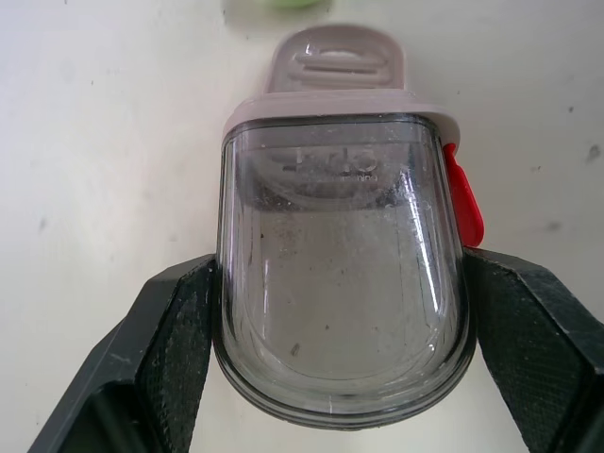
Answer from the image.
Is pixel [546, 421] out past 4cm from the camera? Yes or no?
Yes
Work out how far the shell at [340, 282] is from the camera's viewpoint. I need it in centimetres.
9.0cm
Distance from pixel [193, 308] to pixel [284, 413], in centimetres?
3.1cm
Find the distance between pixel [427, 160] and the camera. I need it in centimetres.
9.8cm
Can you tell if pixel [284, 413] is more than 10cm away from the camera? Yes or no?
No
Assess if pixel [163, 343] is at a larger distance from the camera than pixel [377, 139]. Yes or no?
No
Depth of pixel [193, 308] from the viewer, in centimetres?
8.2cm
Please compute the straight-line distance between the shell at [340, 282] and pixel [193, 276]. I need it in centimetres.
3.4cm
